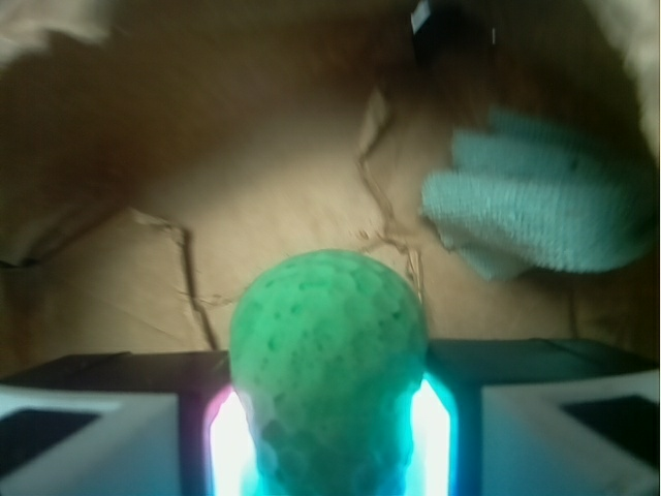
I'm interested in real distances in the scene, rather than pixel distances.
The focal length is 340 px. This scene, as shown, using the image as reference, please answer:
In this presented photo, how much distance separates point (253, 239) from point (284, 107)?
0.07m

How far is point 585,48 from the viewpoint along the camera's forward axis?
0.08 m

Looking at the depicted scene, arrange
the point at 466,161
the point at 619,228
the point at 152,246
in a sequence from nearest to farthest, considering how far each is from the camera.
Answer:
the point at 619,228 → the point at 466,161 → the point at 152,246

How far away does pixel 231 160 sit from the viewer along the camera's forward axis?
178 mm

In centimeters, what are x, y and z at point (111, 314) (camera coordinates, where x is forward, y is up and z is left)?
(18.5, -3.4, 11.3)

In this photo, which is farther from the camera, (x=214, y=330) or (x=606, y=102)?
(x=214, y=330)

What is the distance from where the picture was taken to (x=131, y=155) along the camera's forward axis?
0.17 meters

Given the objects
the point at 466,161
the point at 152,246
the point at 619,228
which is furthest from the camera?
the point at 152,246

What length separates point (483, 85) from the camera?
14.1 cm

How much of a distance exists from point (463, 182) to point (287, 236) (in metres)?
0.09

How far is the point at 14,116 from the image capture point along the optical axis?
10.9 cm

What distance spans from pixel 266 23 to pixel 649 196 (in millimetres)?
137

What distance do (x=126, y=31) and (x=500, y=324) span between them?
174 millimetres

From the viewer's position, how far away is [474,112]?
5.71 inches

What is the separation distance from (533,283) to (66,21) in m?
0.19

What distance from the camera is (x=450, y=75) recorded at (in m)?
0.15

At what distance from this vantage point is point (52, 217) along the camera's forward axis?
7.00 inches

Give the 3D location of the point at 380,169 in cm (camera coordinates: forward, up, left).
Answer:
(15.3, 3.7, -3.0)

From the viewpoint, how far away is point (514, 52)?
0.12m

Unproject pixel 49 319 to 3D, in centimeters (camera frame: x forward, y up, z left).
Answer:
(19.2, -4.0, 15.7)
